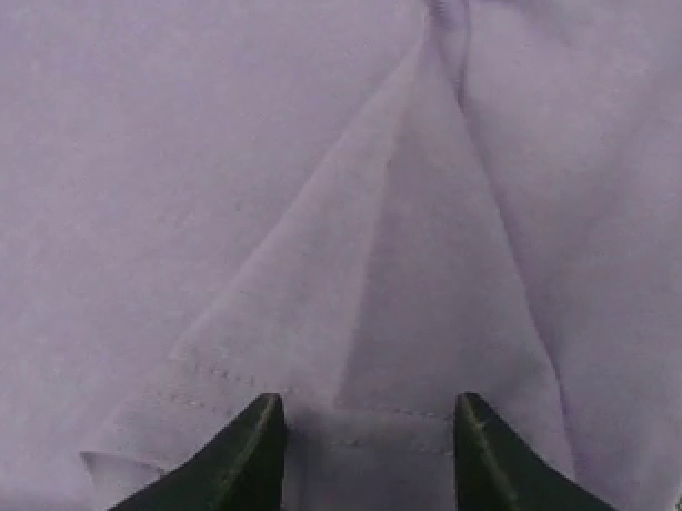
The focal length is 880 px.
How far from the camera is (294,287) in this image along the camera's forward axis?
15.0cm

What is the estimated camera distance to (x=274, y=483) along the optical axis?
13.6 centimetres

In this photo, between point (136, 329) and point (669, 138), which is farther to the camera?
point (136, 329)

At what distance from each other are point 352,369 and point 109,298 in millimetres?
51

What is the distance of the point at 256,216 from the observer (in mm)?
163

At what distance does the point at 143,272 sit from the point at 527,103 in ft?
0.25

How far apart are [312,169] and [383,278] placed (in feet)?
0.09

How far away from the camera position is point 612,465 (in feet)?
0.46

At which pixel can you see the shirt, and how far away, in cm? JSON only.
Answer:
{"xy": [176, 92], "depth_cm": 16.9}

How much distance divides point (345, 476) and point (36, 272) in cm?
7.3

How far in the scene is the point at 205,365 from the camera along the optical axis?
15.4cm

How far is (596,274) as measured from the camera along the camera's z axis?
14.5 cm

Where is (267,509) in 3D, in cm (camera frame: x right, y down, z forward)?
(-1.1, 3.8, 12.8)

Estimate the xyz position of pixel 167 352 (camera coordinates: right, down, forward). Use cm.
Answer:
(-3.2, 1.8, 16.3)

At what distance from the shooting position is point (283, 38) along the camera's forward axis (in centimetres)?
16.5

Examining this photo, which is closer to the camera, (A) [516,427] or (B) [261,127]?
(A) [516,427]

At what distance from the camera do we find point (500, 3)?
0.15 metres
